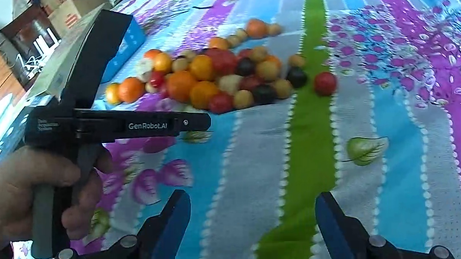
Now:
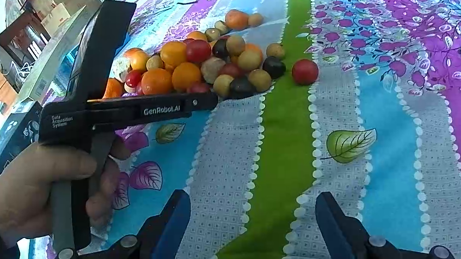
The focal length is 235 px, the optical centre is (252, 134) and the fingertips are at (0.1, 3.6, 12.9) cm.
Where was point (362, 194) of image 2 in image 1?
[379, 191]
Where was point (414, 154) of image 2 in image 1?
[421, 159]
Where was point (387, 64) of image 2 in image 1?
[397, 80]
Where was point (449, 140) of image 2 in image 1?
[450, 148]
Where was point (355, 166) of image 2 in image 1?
[371, 169]
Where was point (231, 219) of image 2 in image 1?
[265, 213]
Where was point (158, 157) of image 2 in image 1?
[188, 155]
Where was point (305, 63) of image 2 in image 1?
[326, 75]
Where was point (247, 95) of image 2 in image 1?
[271, 102]
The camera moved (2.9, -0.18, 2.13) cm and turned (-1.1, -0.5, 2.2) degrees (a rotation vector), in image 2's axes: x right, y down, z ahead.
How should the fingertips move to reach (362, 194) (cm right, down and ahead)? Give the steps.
Match in image 1: (379, 191)
Lens distortion: too large to triangulate
Depth by eye ≈ 14.1 cm
Right of the camera ≈ 7.3 cm
Down from the camera ≈ 4.0 cm
From the fingertips = (right, down, depth) − fingertips = (7.3, 4.0, 14.1) − (0.1, 3.6, 12.9) = (7.2, 0.4, 1.2) cm
Between the fingers? no
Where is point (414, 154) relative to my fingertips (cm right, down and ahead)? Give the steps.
Match in image 1: (421, 159)
Lens distortion: too large to triangulate
Depth by eye ≈ 14.7 cm
Right of the camera ≈ 12.2 cm
Down from the camera ≈ 1.5 cm
From the fingertips = (right, down, depth) − fingertips = (12.2, 1.5, 14.7) − (0.1, 3.6, 12.9) = (12.1, -2.1, 1.8) cm
Between the fingers? no
